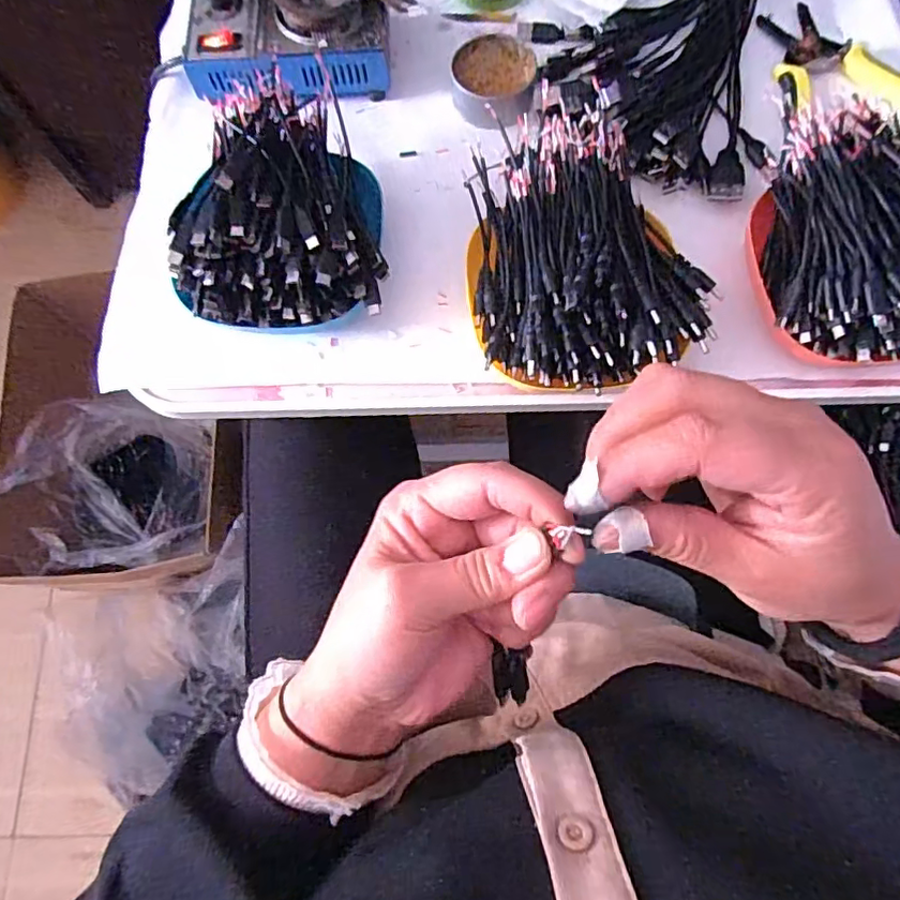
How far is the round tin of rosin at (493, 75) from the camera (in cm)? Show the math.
Endpoints: (493, 33), (493, 128)
Actual size: about 7.2 cm
Apparent size = 128 - 33 = 95 px
Focal length: about 610 px
Depth = focal length * actual size / apparent size = 610 * 7.2 / 95 = 46.2 cm
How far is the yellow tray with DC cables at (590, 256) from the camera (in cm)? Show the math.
Endpoints: (596, 97), (596, 391)
Actual size: about 19.0 cm
Apparent size = 391 - 97 = 294 px
Depth = focal length * actual size / apparent size = 610 * 19.0 / 294 = 39.4 cm
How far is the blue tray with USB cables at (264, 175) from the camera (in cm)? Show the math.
Endpoints: (318, 54), (318, 326)
Actual size: about 18.3 cm
Apparent size = 326 - 54 = 272 px
Depth = focal length * actual size / apparent size = 610 * 18.3 / 272 = 41.0 cm
